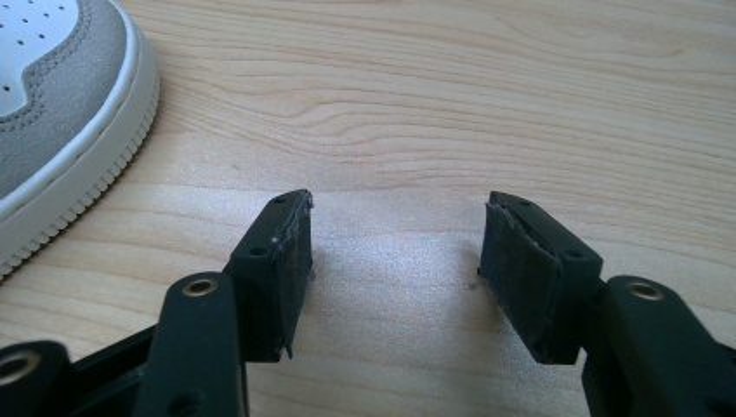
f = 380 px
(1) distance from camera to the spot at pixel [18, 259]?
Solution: 105 millimetres
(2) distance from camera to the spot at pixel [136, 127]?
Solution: 122 millimetres
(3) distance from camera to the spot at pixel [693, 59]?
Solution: 153 millimetres
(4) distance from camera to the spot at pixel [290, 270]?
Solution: 74 millimetres
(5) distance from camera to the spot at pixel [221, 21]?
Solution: 163 millimetres
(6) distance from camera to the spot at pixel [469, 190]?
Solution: 121 millimetres
